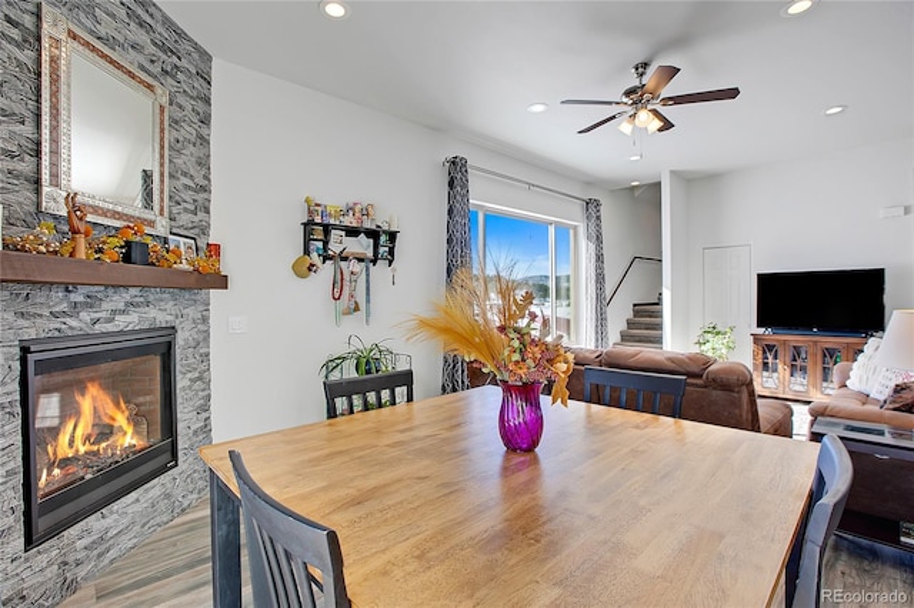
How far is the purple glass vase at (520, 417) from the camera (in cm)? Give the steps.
Opposite edges: (520, 383), (520, 452)
Actual size ≈ 21.8 cm
Apparent size = 452 - 383 = 69 px
Focal length ≈ 460 px
Distance = focal length · actual size / apparent size = 460 · 21.8 / 69 = 145.3 cm
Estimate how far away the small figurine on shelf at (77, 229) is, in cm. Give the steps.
Opposite edges: (74, 192), (83, 259)
Actual size ≈ 28.2 cm
Apparent size = √((83 - 74)² + (259 - 192)²) = 68 px
Distance = focal length · actual size / apparent size = 460 · 28.2 / 68 = 190.8 cm
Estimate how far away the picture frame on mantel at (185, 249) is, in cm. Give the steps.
Opposite edges: (169, 247), (198, 247)
Actual size ≈ 17.0 cm
Apparent size = 198 - 169 = 29 px
Distance = focal length · actual size / apparent size = 460 · 17.0 / 29 = 269.7 cm
